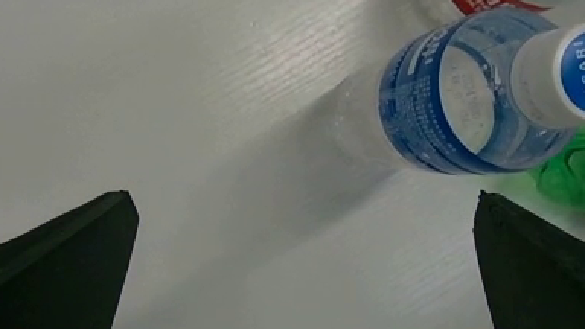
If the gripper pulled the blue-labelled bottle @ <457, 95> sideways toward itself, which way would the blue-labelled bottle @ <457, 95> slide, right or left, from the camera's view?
Left

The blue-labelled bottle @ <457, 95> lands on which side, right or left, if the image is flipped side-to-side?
Left

